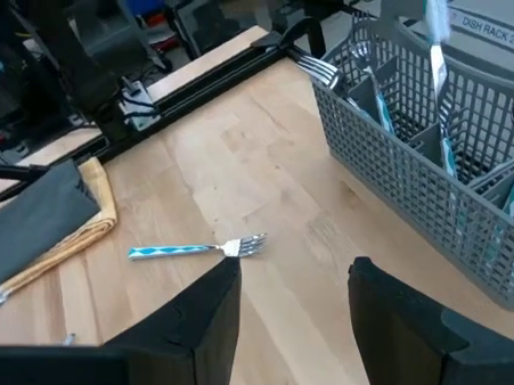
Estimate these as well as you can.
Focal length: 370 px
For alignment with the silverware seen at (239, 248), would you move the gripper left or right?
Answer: Left
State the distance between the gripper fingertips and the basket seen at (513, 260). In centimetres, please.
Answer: 26.3 cm
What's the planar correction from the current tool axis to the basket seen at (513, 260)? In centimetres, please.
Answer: 19.0 cm to the right and 8.5 cm down
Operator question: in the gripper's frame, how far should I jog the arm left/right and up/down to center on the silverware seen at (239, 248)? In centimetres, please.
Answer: 3.9 cm to the left and 16.6 cm down
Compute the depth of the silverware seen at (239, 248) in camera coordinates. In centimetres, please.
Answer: 48.5 cm
